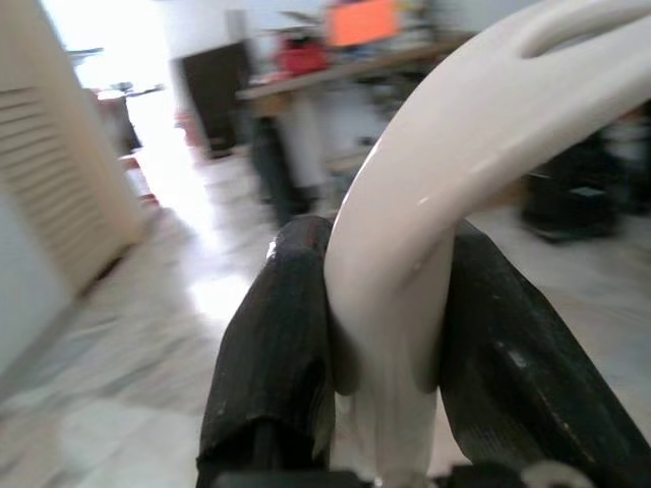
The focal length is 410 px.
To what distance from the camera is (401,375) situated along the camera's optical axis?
0.069 meters

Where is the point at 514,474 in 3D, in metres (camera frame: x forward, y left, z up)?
(0.080, -0.037, -0.046)

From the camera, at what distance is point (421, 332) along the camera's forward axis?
65 millimetres

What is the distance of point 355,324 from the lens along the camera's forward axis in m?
0.064

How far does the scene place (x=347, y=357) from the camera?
0.226 feet

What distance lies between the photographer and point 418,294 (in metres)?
0.061

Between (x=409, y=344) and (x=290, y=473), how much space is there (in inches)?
1.61

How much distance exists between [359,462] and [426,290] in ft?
0.142

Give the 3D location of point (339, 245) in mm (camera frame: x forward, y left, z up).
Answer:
(65, -2, -1)

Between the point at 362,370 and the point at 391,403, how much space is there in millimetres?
11

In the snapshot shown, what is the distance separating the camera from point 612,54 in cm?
7.7

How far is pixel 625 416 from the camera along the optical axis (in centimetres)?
7.8

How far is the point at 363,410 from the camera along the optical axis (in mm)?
76

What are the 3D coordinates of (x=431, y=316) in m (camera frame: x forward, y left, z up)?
(0.064, -0.016, -0.012)

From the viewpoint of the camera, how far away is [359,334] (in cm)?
6.5
